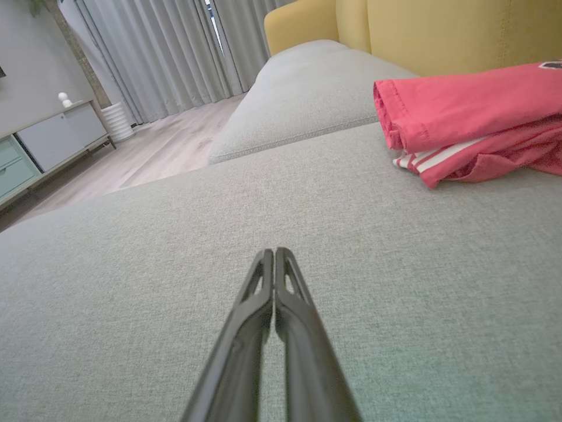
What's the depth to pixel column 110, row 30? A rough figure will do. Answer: The depth is 332 cm.
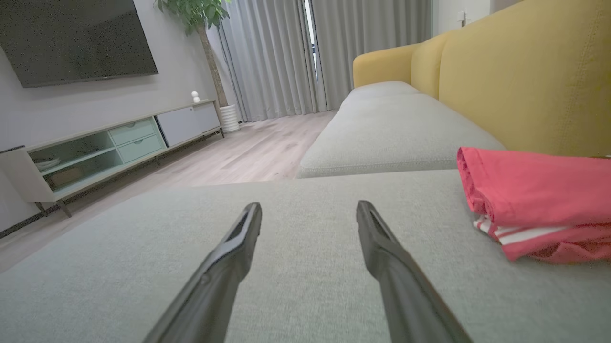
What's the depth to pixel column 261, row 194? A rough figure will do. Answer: The depth is 44 cm.
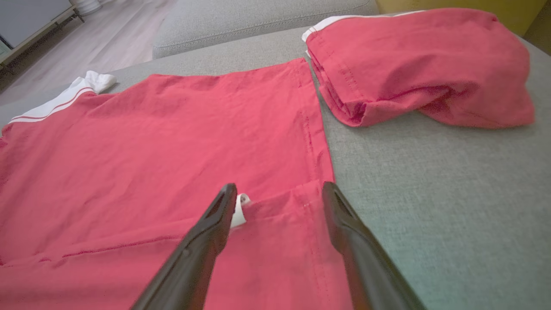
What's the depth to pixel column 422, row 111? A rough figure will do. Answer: The depth is 17 cm.
